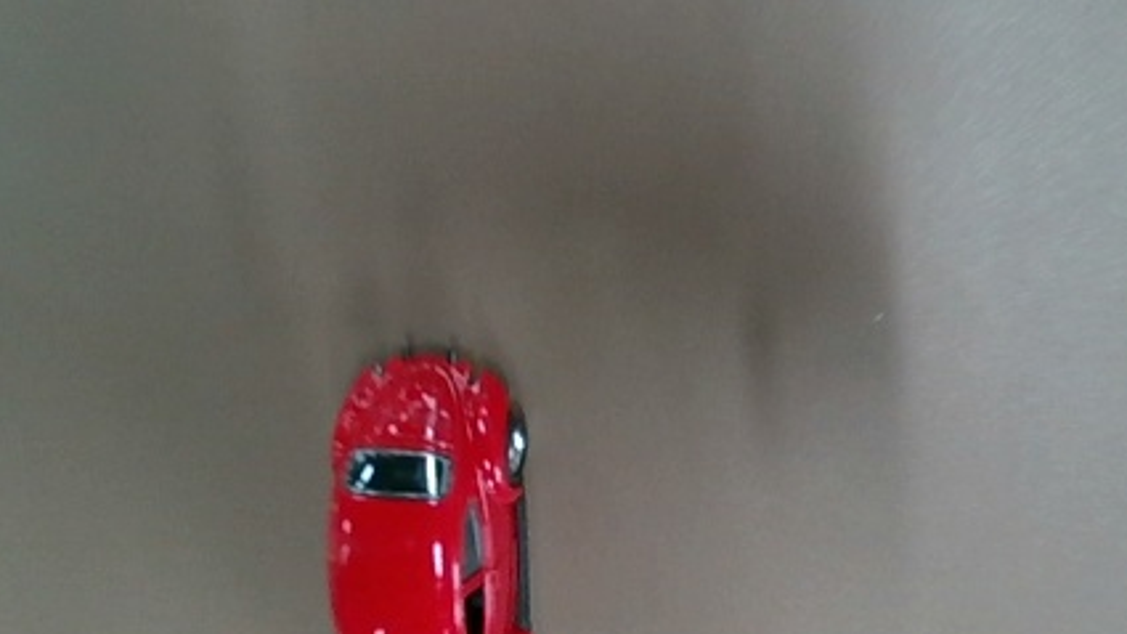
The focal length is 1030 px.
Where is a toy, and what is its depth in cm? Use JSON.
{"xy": [433, 584], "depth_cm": 19.1}
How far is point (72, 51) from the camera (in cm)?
21.3
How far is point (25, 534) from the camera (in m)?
0.259
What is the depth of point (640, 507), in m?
0.213
